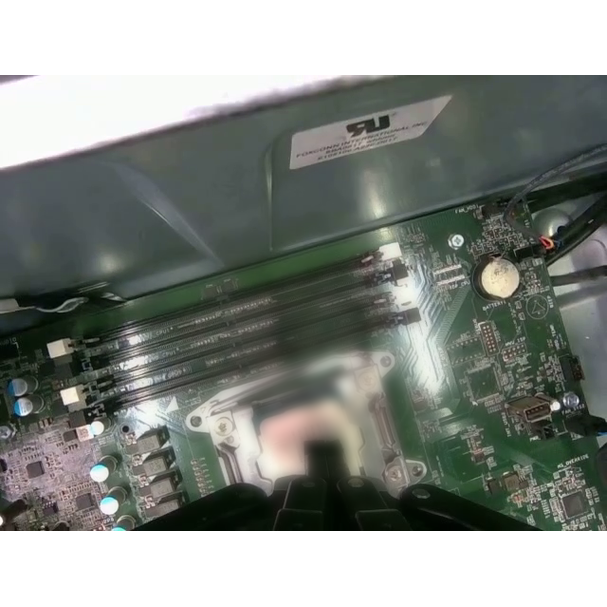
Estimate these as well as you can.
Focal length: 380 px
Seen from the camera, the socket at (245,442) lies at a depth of 17.1 centimetres.
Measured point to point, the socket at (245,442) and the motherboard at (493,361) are 12.8 centimetres apart.
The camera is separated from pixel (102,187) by 6.6 centimetres.
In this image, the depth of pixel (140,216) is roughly 8.4 centimetres.
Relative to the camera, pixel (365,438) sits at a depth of 17.5 centimetres.
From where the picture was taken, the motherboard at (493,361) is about 18.8 centimetres away.
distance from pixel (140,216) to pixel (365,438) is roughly 13.9 centimetres
